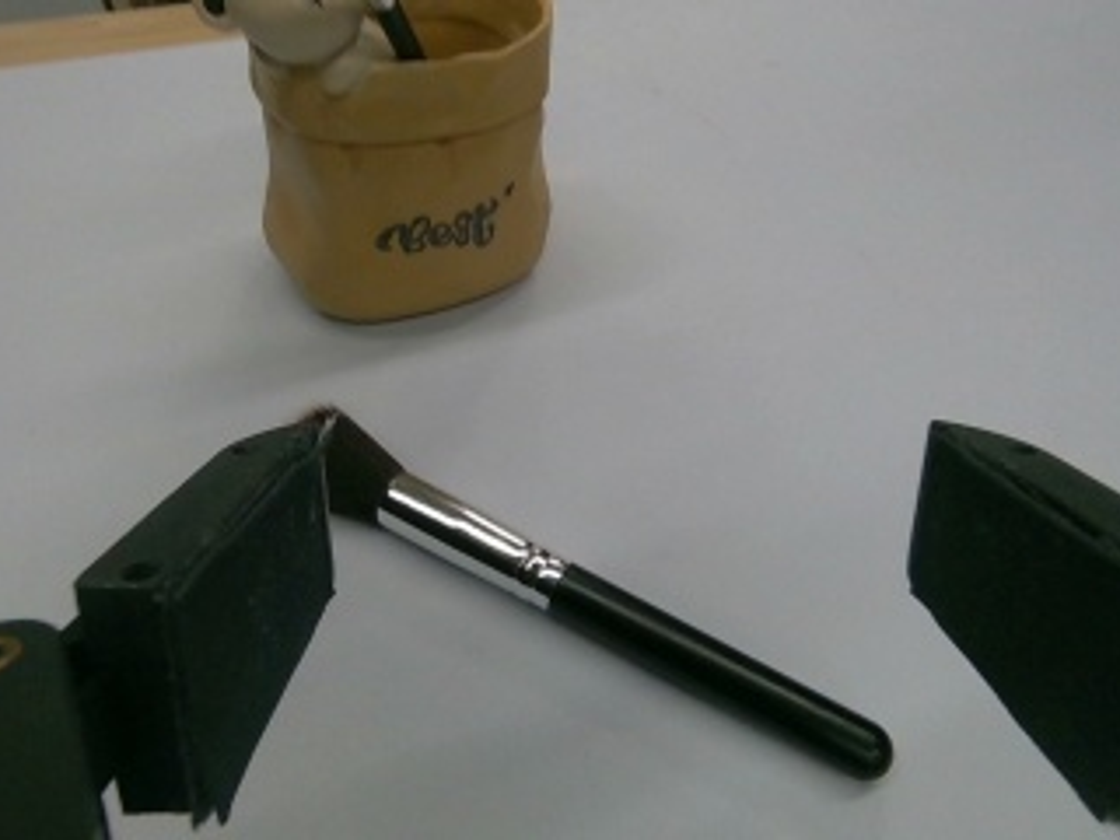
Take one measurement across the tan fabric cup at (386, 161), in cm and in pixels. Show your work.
Actual size ≈ 7.0 cm
Edges: (271, 161), (540, 161)
Size in pixels = 540 − 271 = 269 px
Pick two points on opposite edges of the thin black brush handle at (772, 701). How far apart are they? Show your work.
Actual size ≈ 7.2 cm
Edges: (557, 588), (889, 762)
Size in pixels = √((889 − 557)² + (762 − 588)²) = 375 px
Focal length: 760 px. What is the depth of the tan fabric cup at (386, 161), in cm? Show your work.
Distance from the camera = focal length × actual size ÷ size in pixels = 760 × 7.0 ÷ 269 = 19.8 cm
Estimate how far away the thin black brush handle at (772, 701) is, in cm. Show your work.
Distance from the camera = focal length × actual size ÷ size in pixels = 760 × 7.2 ÷ 375 = 14.6 cm
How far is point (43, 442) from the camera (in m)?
0.19
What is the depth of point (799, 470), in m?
0.20
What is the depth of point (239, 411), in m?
0.20
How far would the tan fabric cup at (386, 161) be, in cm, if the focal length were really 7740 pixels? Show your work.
Distance from the camera = focal length × actual size ÷ size in pixels = 7740 × 7.0 ÷ 269 = 201.4 cm
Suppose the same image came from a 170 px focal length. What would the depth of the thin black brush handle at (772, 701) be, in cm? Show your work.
Distance from the camera = focal length × actual size ÷ size in pixels = 170 × 7.2 ÷ 375 = 3.3 cm
